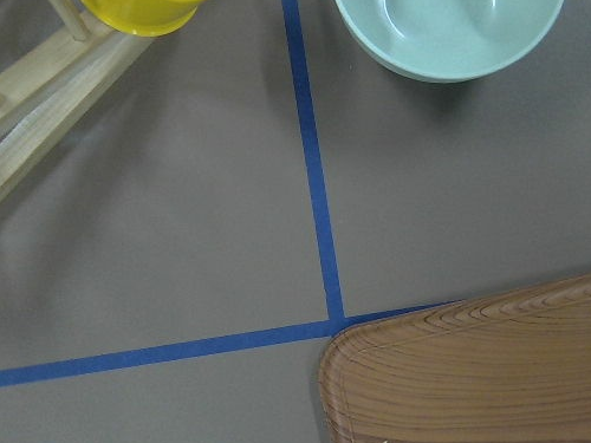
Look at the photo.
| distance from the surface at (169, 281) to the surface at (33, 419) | 12cm |
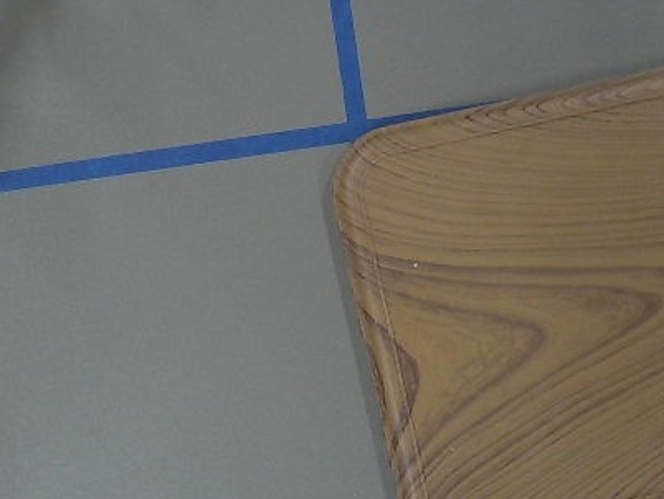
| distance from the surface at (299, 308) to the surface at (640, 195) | 18cm |
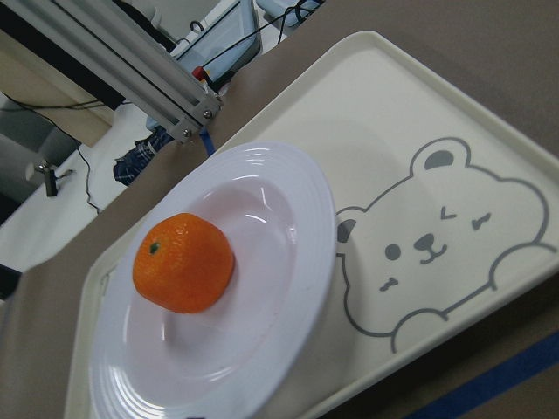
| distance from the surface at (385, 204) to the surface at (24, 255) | 102cm |
